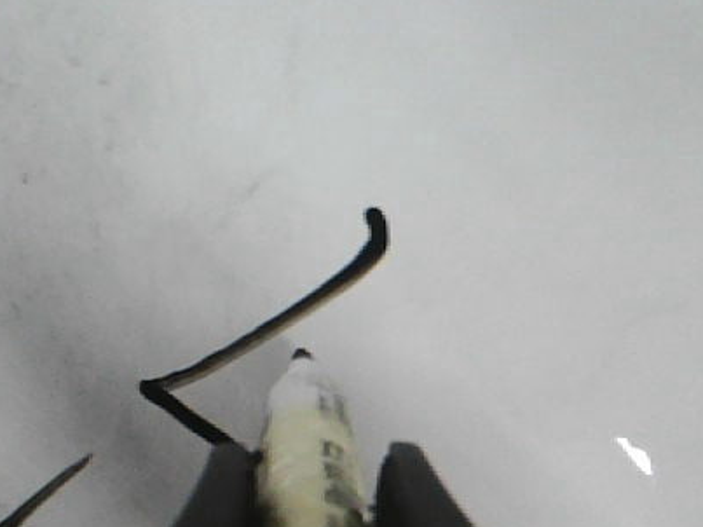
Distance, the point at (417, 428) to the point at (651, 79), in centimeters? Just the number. 9.0
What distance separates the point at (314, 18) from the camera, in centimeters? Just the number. 19.3
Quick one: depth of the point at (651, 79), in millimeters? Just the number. 175
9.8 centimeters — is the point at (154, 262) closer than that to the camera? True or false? False.
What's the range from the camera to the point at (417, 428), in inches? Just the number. 7.8
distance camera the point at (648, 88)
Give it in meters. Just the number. 0.176
